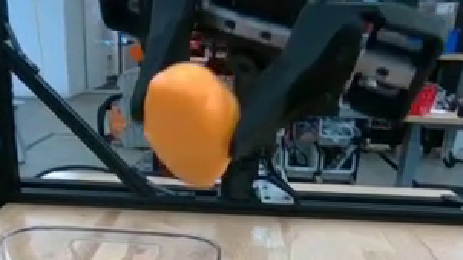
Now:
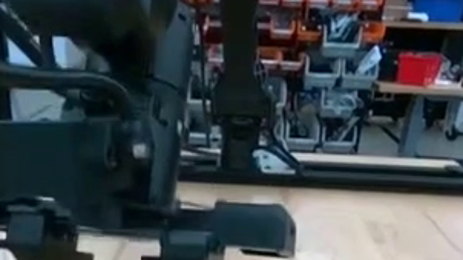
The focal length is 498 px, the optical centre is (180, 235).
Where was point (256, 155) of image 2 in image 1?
[256, 185]
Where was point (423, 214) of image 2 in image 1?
[420, 244]
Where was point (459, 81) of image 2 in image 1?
[454, 110]
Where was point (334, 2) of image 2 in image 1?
hidden
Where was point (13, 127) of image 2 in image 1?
moved
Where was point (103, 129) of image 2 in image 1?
moved
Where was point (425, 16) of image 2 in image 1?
hidden
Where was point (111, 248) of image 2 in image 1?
out of view
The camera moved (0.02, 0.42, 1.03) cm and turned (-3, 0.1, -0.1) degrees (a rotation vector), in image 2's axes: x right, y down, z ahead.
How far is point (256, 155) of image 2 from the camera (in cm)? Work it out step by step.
In image 1: (256, 185)
Lens distortion: small
Without the rotation = (256, 185) rotated by (3, -0.1, 0.1) degrees = (256, 159)
Parallax in y = 159 − 155 = 4 px, too small to triangulate
Depth ≈ 76.0 cm
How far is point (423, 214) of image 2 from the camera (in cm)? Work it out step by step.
In image 1: (420, 244)
Lens distortion: small
Without the rotation = (420, 244) rotated by (3, -0.1, 0.1) degrees = (419, 218)
Parallax in x = 419 − 423 = -4 px, too small to triangulate
Depth ≈ 64.5 cm
